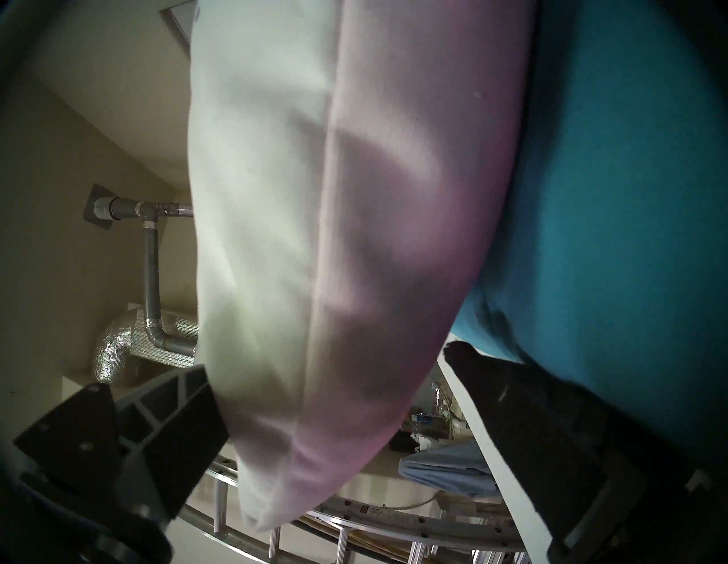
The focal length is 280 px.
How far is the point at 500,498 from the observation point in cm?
117.2

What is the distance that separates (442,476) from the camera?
40.05 inches

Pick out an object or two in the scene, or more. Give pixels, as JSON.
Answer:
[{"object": "cushion", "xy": [315, 275]}]

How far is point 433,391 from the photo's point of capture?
1.592m

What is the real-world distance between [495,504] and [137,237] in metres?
3.106

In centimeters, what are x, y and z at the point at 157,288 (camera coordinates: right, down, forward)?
(-131.8, 5.6, 165.4)

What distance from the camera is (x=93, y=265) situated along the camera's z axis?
5.667ft

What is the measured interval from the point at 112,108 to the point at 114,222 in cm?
89.4

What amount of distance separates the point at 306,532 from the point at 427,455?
0.821 meters

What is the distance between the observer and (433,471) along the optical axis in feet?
3.391

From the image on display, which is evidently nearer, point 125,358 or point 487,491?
point 487,491

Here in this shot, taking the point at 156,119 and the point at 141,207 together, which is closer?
the point at 156,119

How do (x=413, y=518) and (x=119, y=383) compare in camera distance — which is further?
(x=119, y=383)

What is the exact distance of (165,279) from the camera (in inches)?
91.59

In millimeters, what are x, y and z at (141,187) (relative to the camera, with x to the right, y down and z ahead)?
(-1878, -793, 2093)

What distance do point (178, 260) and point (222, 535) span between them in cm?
214.6

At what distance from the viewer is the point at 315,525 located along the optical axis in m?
1.232

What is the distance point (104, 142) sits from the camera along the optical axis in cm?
162.5
